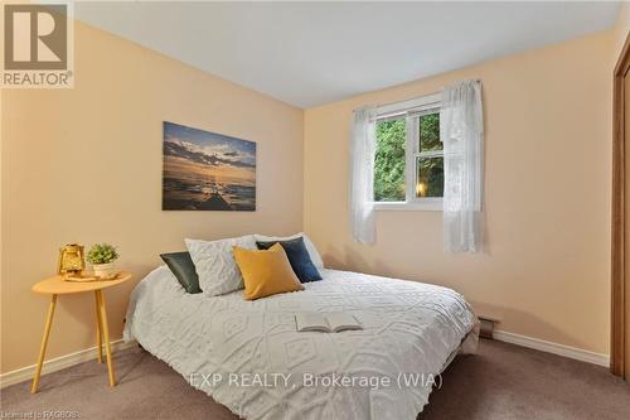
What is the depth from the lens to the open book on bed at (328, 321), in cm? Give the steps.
Edges: (294, 322), (360, 322)
Actual size parallel to the image plane: about 33.6 cm
Size in the image = 360 - 294 = 66 px
Focal length: about 300 px
Depth = focal length * actual size / size in the image = 300 * 33.6 / 66 = 152.7 cm
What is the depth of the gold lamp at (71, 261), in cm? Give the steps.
Edges: (71, 243), (71, 274)
Actual size parallel to the image plane: about 20.9 cm
Size in the image = 274 - 243 = 31 px
Depth = focal length * actual size / size in the image = 300 * 20.9 / 31 = 202.3 cm
